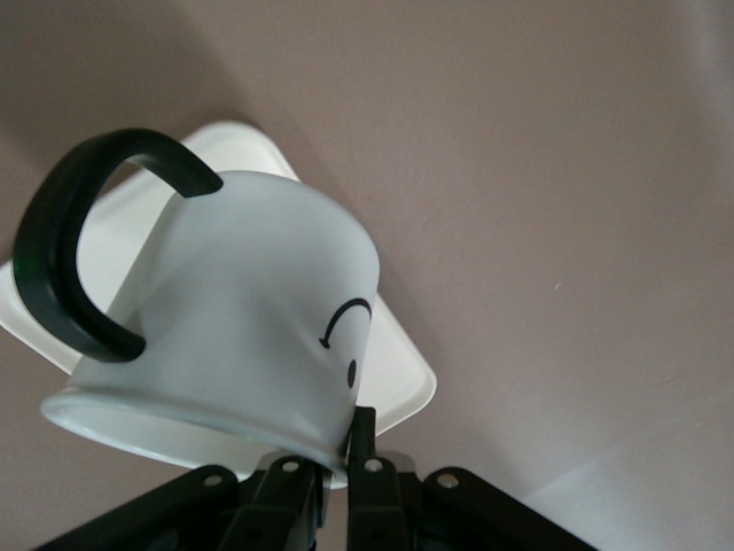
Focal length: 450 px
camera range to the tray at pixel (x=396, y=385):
409 millimeters
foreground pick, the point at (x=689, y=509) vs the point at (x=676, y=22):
the point at (x=676, y=22)
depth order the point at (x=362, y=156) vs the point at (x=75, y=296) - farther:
the point at (x=362, y=156)
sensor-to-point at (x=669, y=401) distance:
532 millimeters
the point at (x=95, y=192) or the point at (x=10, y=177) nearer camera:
the point at (x=95, y=192)
